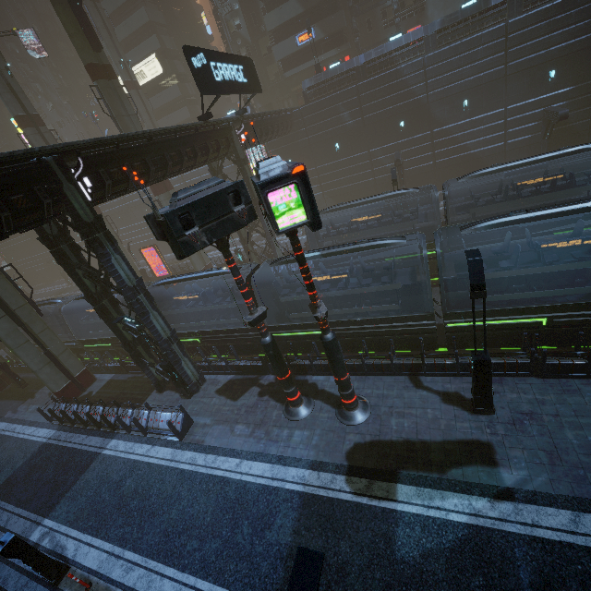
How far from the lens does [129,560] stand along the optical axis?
9.72 m

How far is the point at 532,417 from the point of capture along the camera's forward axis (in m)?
9.45

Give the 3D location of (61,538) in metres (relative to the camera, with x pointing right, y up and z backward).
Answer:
(-8.84, -9.19, -11.16)

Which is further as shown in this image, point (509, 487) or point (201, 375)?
point (201, 375)

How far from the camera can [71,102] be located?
5672 cm

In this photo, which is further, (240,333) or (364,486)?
(240,333)

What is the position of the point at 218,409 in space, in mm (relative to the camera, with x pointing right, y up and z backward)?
(-3731, -5518, -14297)

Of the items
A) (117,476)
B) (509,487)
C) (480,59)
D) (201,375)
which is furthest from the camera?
(480,59)

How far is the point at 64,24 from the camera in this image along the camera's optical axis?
69.9ft

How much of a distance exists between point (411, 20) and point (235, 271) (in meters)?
41.8

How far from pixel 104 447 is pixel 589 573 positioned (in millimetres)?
17868

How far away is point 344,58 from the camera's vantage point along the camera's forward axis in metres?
37.2

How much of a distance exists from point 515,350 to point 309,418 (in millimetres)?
9361

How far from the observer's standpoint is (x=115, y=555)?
32.8 feet

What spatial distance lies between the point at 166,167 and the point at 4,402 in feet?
73.1

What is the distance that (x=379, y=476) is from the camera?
9.41m

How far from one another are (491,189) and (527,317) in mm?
21217

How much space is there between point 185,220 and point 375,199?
42.7 ft

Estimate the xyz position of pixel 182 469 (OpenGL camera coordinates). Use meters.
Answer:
(-4.61, -7.10, -12.05)

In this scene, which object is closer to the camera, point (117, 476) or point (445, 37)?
point (117, 476)

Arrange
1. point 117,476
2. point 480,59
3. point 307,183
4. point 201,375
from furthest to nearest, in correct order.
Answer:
point 480,59 > point 201,375 > point 117,476 > point 307,183

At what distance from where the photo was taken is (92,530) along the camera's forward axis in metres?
11.0

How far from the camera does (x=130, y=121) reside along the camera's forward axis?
25172mm
